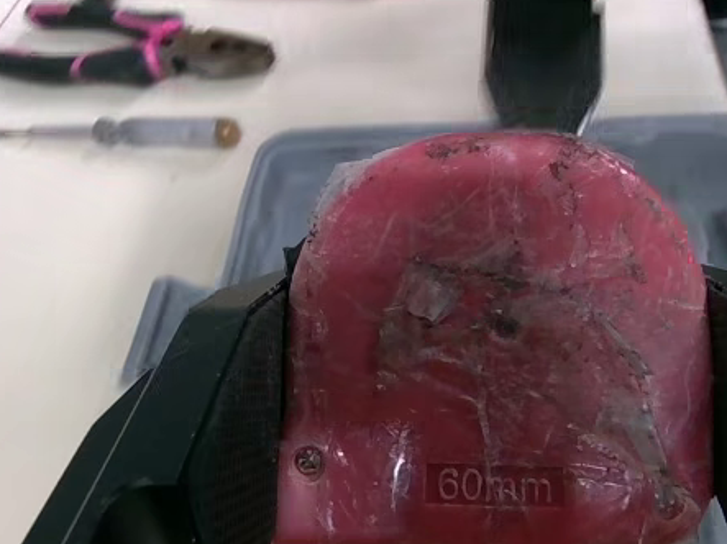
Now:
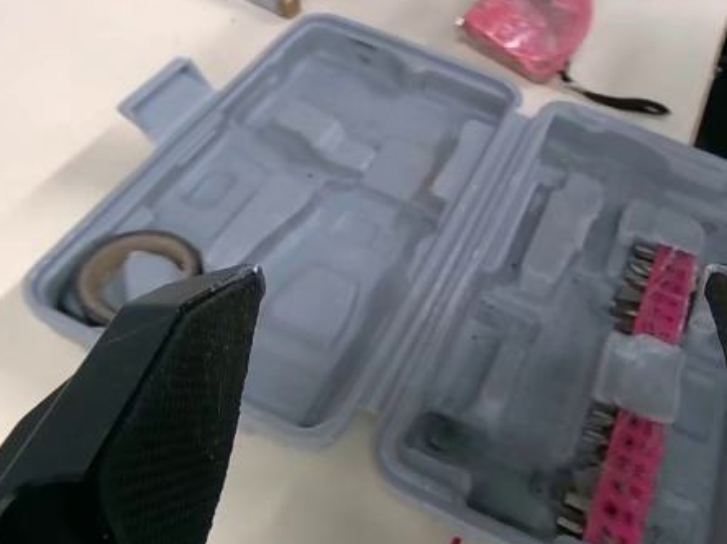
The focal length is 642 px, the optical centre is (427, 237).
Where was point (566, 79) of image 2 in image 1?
hidden
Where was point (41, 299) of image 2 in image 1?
out of view
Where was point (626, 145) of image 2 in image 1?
[683, 140]
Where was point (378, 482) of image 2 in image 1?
out of view
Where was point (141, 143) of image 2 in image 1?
hidden
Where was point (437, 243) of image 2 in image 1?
hidden
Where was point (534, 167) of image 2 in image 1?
hidden
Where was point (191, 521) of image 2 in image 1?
on the gripper
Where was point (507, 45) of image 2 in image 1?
hidden
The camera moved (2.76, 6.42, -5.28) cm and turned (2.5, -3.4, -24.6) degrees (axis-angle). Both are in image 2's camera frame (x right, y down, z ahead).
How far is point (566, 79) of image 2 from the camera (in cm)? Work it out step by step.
Match in image 1: hidden, so can't triangulate
Depth by eye ~ 35.1 cm
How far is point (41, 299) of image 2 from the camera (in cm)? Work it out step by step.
Match in image 1: out of view, so can't triangulate
Depth by eye ~ 20.9 cm
